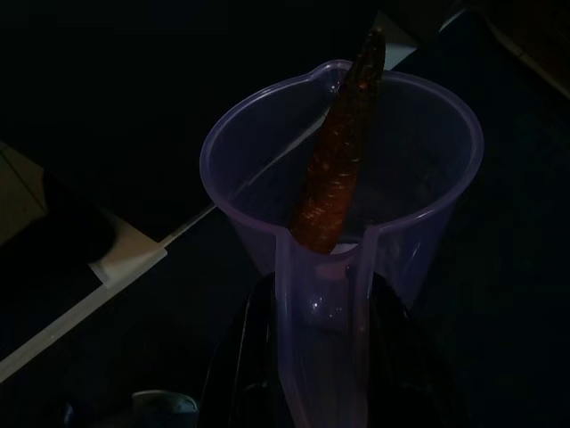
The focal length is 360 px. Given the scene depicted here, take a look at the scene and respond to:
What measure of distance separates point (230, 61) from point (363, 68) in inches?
10.86

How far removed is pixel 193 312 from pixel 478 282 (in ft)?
1.60

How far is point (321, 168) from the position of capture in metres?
0.13

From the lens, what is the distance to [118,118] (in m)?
0.32

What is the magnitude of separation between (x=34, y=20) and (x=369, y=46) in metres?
0.21

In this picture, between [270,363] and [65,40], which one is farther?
[65,40]

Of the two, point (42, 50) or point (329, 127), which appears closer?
point (329, 127)

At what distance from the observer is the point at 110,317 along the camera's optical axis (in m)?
0.60

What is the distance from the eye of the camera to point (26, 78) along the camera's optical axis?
0.768 feet

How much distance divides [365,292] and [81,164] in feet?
1.06

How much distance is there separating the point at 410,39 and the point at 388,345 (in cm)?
84.3

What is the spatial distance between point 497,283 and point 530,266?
0.232 ft

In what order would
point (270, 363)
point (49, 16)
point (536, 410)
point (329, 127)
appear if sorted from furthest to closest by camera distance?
1. point (536, 410)
2. point (49, 16)
3. point (329, 127)
4. point (270, 363)

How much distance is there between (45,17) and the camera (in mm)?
214

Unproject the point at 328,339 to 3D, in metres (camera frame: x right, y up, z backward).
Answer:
(0.011, -0.034, -0.095)

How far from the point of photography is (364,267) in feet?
0.29

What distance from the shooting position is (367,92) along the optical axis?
0.13m

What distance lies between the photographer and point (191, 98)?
1.188 feet

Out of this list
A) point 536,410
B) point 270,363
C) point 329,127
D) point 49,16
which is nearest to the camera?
point 270,363

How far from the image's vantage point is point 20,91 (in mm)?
238

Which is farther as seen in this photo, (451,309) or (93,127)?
(451,309)

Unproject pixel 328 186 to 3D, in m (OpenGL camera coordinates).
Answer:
(0.016, 0.009, -0.133)

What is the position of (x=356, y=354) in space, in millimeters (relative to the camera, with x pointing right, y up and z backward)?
(17, -34, -85)
